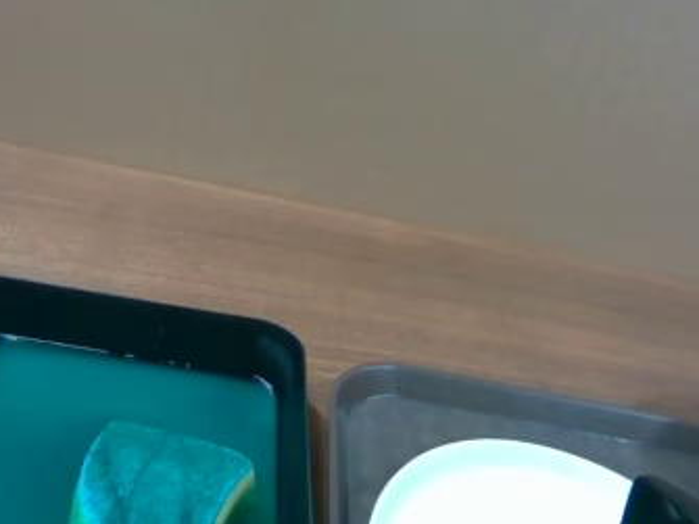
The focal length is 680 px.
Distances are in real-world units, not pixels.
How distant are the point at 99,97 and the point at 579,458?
450 millimetres

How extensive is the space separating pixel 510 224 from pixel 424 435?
311 mm

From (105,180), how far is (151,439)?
1.097ft

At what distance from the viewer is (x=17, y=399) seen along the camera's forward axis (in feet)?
1.029

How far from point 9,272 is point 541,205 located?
1.474ft

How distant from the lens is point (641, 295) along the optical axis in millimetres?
618

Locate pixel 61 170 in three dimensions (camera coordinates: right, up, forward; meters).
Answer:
(-0.242, 0.077, 0.549)

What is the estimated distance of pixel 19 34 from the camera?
52.2 cm

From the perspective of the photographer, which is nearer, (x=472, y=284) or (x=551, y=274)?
(x=472, y=284)

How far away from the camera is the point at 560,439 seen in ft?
1.319

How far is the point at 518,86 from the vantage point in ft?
1.885

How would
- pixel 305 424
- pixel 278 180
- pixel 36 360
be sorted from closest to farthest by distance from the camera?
pixel 305 424
pixel 36 360
pixel 278 180

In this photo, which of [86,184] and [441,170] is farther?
[441,170]

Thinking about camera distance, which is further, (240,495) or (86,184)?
(86,184)

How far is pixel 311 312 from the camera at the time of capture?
0.458 meters

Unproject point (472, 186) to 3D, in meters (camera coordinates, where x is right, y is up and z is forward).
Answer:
(0.107, 0.066, 0.617)

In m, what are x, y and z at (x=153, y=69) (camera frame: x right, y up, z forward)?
(-0.161, 0.157, 0.544)

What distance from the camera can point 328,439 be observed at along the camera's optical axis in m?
0.354

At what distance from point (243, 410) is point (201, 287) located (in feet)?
0.416

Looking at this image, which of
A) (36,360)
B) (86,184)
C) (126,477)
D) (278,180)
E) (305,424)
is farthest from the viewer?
(278,180)

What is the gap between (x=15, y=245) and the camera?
0.438m

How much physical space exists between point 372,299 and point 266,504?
21.7cm

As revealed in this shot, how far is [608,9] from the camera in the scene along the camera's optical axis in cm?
55.0
